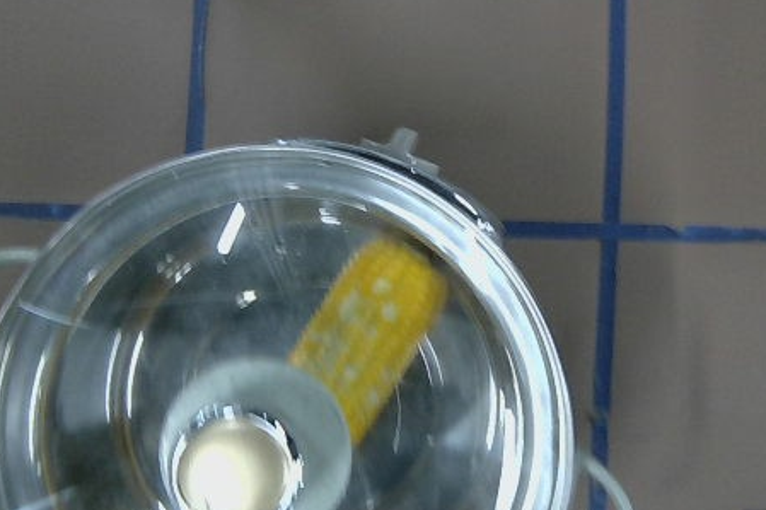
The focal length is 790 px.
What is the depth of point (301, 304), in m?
0.420
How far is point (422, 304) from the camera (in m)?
0.365
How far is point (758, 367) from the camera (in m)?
0.454
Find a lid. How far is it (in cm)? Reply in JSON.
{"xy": [270, 335], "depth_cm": 42.0}
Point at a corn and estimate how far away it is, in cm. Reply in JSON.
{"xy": [357, 343], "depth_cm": 36.1}
